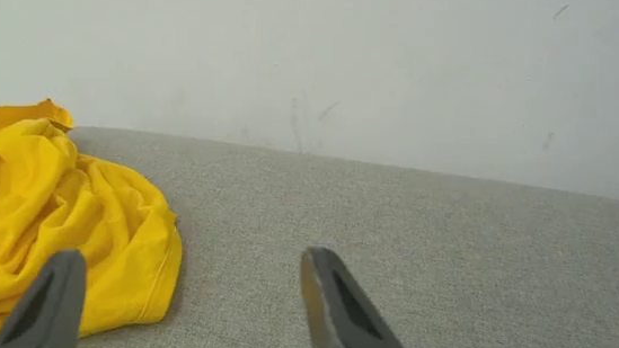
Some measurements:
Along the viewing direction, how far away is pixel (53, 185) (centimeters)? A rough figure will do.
31 centimeters.
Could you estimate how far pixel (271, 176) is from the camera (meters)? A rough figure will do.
0.46 meters.
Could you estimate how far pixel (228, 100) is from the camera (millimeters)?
660 millimeters.
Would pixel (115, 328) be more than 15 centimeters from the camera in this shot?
Yep.
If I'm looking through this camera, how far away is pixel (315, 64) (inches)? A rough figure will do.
25 inches.
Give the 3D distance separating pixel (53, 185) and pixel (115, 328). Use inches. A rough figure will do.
4 inches.
